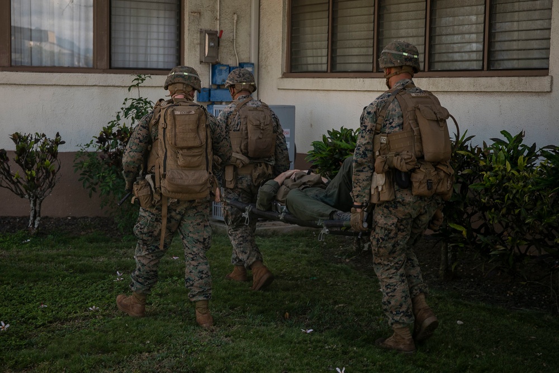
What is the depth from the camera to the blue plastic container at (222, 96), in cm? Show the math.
Opposite edges: (209, 97), (231, 97)
Real size across the line of sight ≈ 31.3 cm
Size in the image = 231 − 209 = 22 px
Focal length ≈ 650 px
Depth = focal length × real size / size in the image = 650 × 31.3 / 22 = 924.8 cm
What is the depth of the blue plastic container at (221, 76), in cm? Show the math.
Opposite edges: (220, 64), (220, 85)
Real size across the line of sight ≈ 29.9 cm
Size in the image = 85 − 64 = 21 px
Depth = focal length × real size / size in the image = 650 × 29.9 / 21 = 925.5 cm
